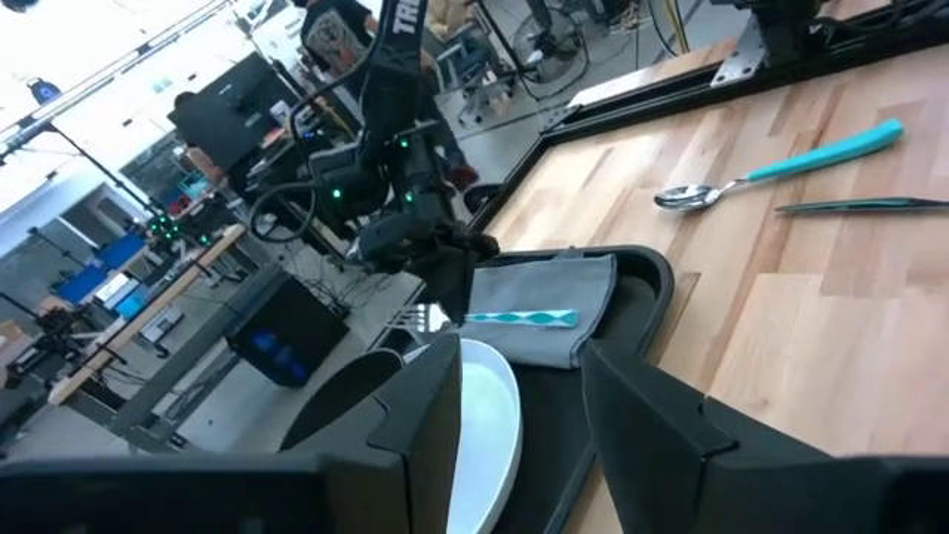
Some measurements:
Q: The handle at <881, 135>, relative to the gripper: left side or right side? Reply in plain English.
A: Should be right.
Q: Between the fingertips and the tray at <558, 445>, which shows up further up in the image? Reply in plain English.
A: In the image, the fingertips appear further up.
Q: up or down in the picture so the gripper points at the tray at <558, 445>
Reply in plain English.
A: Camera frame says down.
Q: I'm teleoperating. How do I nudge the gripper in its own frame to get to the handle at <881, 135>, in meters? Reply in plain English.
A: Go 0.305 m right, 0.028 m up and 0.291 m forward.
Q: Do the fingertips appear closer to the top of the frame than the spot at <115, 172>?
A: No.
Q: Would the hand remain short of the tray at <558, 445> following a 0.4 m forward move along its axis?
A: no
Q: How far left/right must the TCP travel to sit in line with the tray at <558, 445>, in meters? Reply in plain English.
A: I'd say 0.049 m right.
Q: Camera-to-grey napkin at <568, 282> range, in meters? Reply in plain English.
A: Close to 0.458 m.
